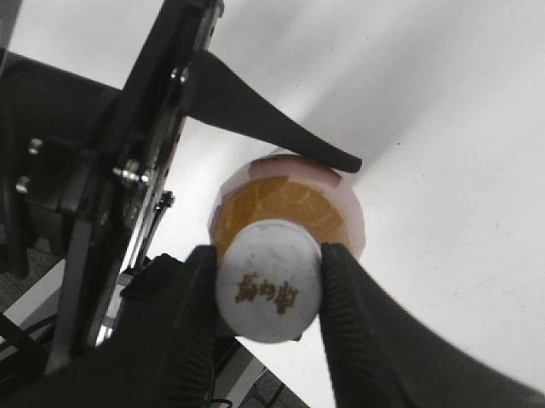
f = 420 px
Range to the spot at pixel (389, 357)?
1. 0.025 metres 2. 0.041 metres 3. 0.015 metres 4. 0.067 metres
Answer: 4. 0.067 metres
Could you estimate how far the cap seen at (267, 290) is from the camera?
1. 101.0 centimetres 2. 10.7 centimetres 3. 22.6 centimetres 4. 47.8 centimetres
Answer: 2. 10.7 centimetres
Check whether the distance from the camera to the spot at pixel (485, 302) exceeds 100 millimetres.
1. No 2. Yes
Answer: 2. Yes
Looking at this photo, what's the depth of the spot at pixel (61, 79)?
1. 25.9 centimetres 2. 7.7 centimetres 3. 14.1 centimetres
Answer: 3. 14.1 centimetres
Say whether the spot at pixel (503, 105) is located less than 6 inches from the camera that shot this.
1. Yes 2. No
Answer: 2. No
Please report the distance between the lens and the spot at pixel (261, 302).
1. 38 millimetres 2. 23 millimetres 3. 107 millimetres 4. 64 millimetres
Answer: 3. 107 millimetres
